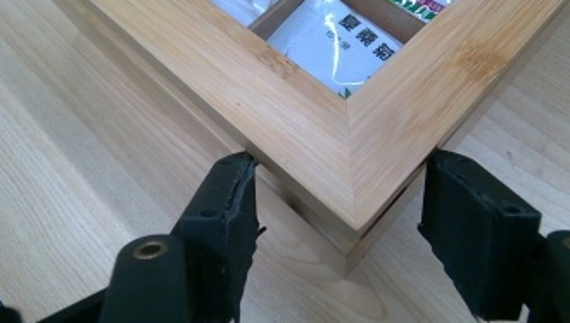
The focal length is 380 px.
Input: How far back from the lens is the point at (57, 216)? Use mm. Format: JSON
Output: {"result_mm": 203}
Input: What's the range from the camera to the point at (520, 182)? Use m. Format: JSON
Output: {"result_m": 0.178}
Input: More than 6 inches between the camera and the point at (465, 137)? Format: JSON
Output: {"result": true}
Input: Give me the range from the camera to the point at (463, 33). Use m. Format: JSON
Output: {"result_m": 0.100}
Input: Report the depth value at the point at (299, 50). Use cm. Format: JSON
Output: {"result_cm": 14.2}
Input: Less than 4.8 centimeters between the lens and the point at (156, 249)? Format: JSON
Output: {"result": false}
